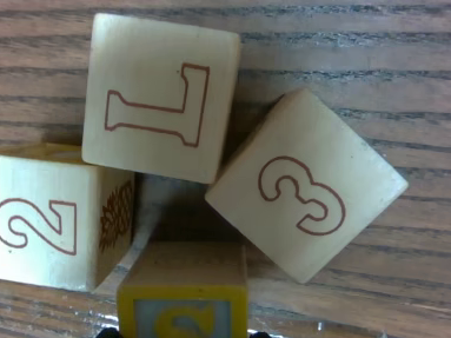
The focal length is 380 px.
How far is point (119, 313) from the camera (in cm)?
8.6
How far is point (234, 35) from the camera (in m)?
0.073
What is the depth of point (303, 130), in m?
0.075
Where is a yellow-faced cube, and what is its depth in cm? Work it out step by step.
Location: (181, 290)
Edges: (119, 319), (246, 319)
Span in pixels = 246 - 119 = 127 px
Actual span: about 2.9 cm
Depth = focal length * actual span / span in pixels = 380 * 2.9 / 127 = 8.7 cm
